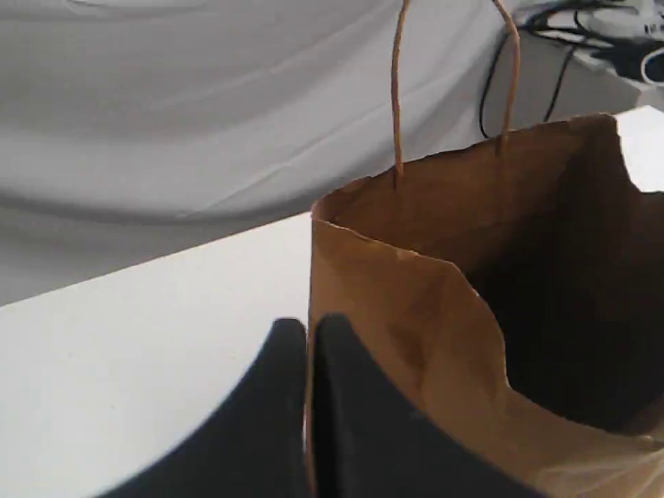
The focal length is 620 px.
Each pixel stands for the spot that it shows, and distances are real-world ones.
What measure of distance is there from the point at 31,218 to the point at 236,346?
750mm

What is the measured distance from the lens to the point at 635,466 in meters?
0.24

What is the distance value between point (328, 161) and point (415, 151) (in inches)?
11.83

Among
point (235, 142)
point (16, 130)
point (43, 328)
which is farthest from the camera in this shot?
point (235, 142)

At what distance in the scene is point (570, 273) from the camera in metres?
0.42

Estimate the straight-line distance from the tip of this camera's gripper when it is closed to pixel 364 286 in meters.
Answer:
0.19

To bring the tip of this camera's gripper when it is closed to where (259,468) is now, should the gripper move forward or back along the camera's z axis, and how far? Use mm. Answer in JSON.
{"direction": "back", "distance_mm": 56}

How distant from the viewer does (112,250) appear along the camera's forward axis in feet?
4.31

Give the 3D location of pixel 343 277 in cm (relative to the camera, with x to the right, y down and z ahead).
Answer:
(0.6, 1.4, 31.6)

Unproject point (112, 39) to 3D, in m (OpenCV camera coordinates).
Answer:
(-0.364, -0.348, 1.003)

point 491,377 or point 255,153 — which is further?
point 255,153

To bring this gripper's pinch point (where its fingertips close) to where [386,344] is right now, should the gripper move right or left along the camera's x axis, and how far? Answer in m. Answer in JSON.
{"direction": "right", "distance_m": 0.033}

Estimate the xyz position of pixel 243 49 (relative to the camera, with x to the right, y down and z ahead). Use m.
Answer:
(-0.170, -0.384, 1.176)

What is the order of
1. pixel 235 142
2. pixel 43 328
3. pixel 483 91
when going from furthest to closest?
1. pixel 483 91
2. pixel 235 142
3. pixel 43 328

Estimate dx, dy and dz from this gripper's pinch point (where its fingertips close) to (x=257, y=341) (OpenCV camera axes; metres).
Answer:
(-0.068, 0.067, 0.484)

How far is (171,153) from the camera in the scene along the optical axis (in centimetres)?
124.7

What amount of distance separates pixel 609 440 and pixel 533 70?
5.185 ft

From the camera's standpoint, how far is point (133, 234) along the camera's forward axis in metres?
1.32

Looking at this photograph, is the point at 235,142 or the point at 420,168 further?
the point at 235,142

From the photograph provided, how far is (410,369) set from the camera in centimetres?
32.8

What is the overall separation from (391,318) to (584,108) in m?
1.41

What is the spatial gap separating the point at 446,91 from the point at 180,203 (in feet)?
2.51

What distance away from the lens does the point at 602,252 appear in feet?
1.27

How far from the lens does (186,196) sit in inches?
52.79

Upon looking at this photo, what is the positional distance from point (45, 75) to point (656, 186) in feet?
2.99

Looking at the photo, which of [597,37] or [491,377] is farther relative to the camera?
[597,37]

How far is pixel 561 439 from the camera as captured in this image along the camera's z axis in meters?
0.24
